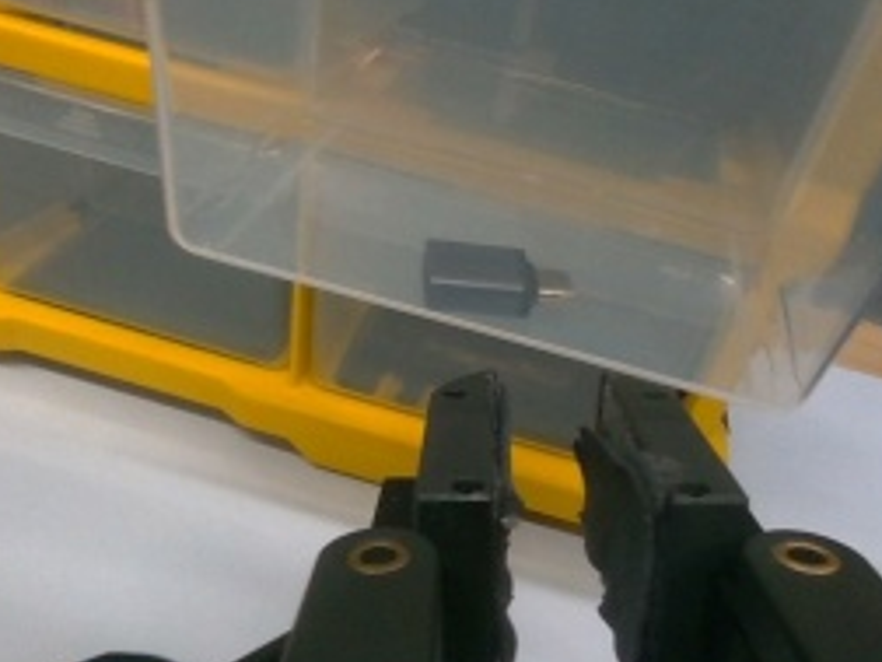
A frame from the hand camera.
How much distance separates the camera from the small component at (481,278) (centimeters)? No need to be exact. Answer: 13
